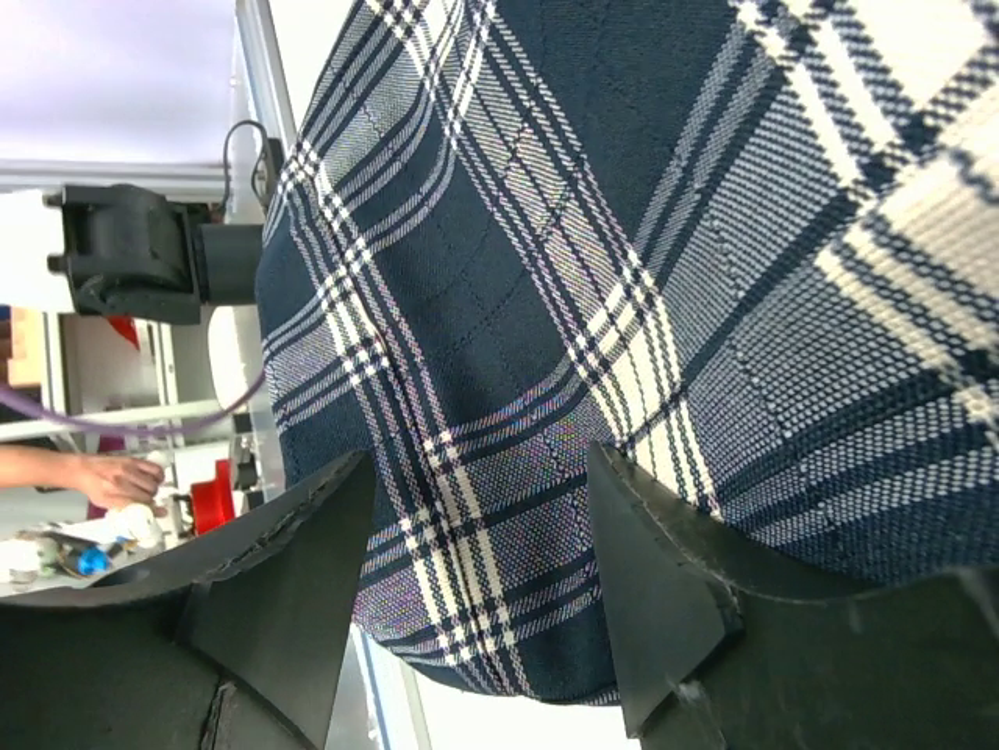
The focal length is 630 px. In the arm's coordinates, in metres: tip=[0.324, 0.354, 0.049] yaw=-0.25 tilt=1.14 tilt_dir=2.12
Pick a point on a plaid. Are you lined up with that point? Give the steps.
Plaid: at (782, 249)
Going straight down, the gripper lands at: (509, 454)
Gap right in the picture ≈ 0.065 m
Gap up in the picture ≈ 0.049 m
Picture right, in the arm's axes = (cos(yaw), sin(yaw)) = (cos(-0.25), sin(-0.25)) = (0.969, -0.247)
Picture up, in the arm's axes = (-sin(yaw), cos(yaw)) = (0.247, 0.969)
Move = gap right · picture right + gap up · picture up = 0.065 · (0.969, -0.247) + 0.049 · (0.247, 0.969) = (0.075, 0.031) m
Target = tip + move = (0.324, 0.354) + (0.075, 0.031) = (0.399, 0.385) m
Length of the move = √(0.075² + 0.031²) = 0.081 m
Lined up (within 0.02 m)? 0.081 ≥ 0.02, so no
